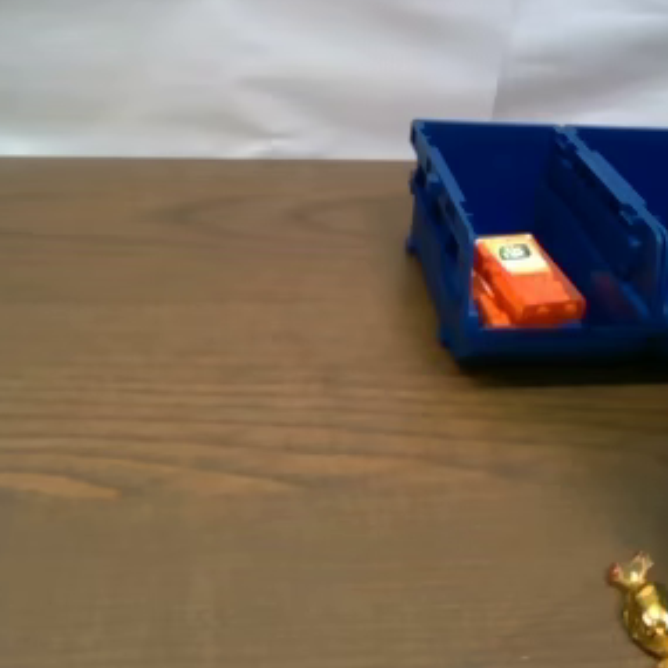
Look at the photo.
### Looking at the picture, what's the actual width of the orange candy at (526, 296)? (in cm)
Around 4.9 cm across.

